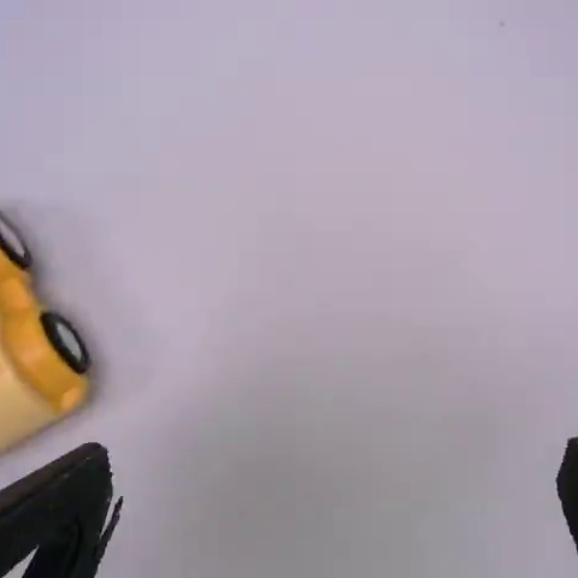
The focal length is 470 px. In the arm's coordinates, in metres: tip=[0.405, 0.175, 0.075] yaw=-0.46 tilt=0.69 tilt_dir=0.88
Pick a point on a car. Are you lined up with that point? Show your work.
Car: pixel (3, 349)
Spot straight below the gripper: (290, 430)
Gap right in the picture ~ -0.099 m
Gap up in the picture ~ 0.029 m
Picture right, in the arm's axes = (cos(yaw), sin(yaw)) = (cos(-0.46), sin(-0.46)) = (0.896, -0.444)
Picture up, in the arm's axes = (-sin(yaw), cos(yaw)) = (0.444, 0.896)
Move = gap right * picture right + gap up * picture up = -0.099 * (0.896, -0.444) + 0.029 * (0.444, 0.896) = (-0.076, 0.070) m
New position = tip + move = (0.405, 0.175) + (-0.076, 0.070) = (0.329, 0.245) m
Distance to move = sqrt((-0.076)**2 + 0.070**2) = 0.103 m
Lined up (within 0.02 m)? 0.103 >= 0.02, so no
